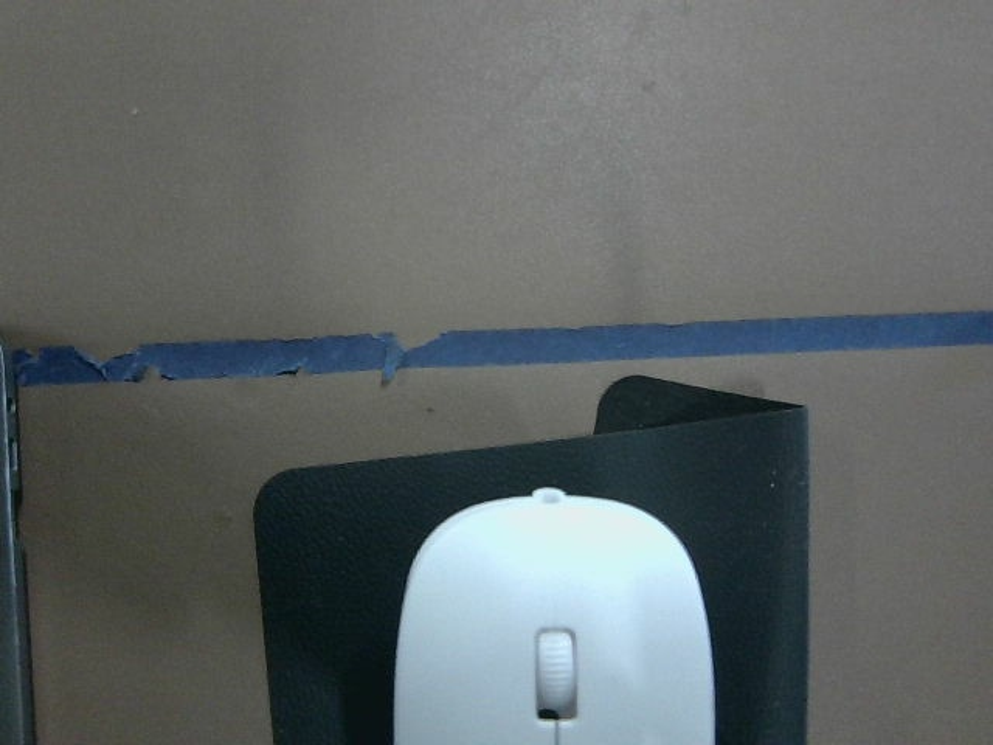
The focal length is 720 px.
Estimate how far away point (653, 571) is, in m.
0.126
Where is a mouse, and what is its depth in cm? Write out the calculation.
Position in the image: (553, 613)
Endpoints: (401, 616), (705, 616)
Size in the image = 705 − 401 = 304 px
Physical size ≈ 5.4 cm
Distance = focal length × physical size / size in the image = 720 × 5.4 / 304 = 12.8 cm
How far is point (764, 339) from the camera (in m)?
0.204
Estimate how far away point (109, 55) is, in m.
0.196
